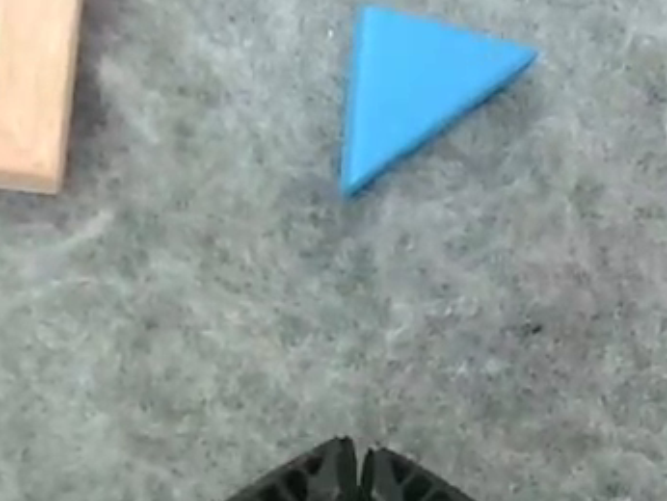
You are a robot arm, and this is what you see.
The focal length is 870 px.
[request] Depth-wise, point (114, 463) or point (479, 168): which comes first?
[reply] Point (114, 463)
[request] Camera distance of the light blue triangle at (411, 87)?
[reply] 16.4 cm
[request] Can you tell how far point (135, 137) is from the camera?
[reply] 15.7 cm
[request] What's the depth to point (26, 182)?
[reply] 14.3 cm
